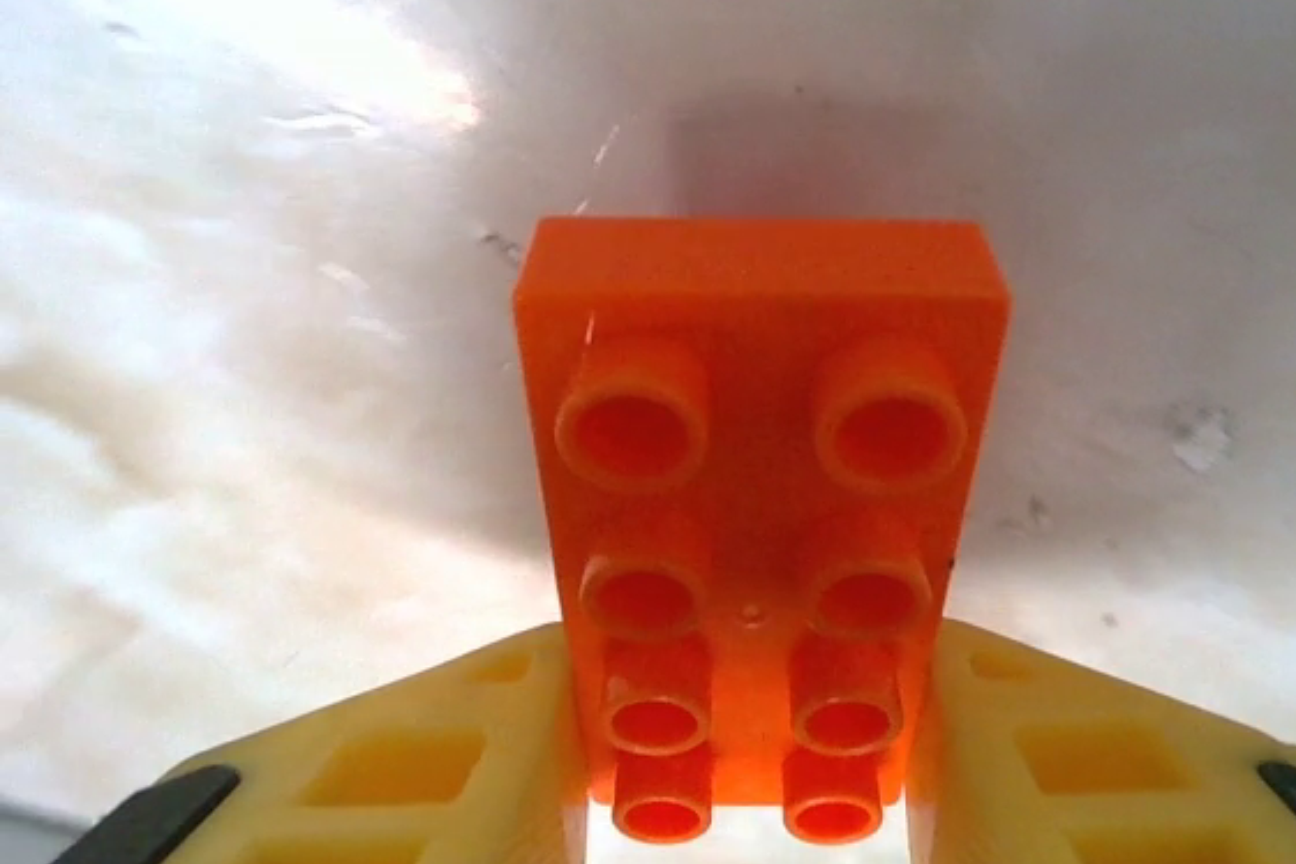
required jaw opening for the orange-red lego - 3.0 cm
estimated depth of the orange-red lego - 6.0 cm
